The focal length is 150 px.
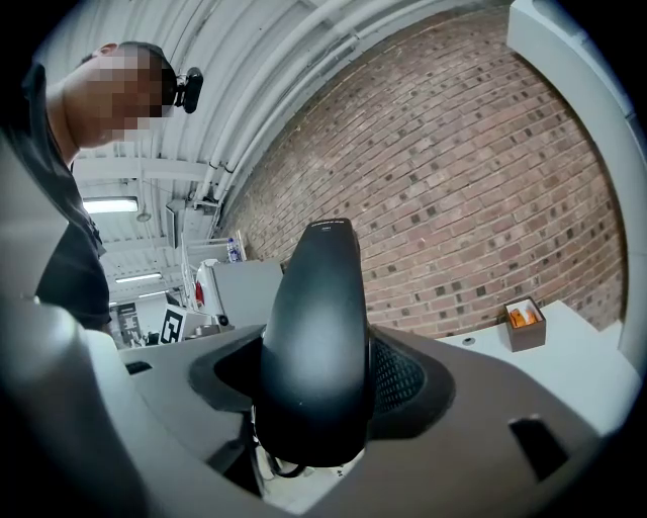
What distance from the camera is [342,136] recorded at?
2.643ft

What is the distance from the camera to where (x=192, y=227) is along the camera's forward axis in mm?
1963

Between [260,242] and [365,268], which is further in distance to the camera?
[260,242]

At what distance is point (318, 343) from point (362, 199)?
2.674ft

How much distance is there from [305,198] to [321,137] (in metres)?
0.448

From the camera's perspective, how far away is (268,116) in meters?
0.952

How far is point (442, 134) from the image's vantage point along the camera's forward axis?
0.485m

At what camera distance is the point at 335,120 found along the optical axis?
2.678 ft

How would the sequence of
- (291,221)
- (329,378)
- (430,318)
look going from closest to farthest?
1. (329,378)
2. (430,318)
3. (291,221)

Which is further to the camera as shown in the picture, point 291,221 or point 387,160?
point 291,221

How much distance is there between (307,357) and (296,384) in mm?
17

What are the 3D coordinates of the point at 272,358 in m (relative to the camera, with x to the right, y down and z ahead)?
(-0.030, 0.065, 0.080)

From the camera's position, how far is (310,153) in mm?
966

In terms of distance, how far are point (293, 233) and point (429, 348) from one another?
44.74 inches

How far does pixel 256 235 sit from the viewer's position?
4.970 feet

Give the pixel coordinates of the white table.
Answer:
[576, 369]

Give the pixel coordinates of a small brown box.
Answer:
(525,325)

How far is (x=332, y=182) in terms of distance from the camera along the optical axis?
892 mm

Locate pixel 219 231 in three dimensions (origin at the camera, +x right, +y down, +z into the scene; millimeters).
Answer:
(-1751, -376, 2337)
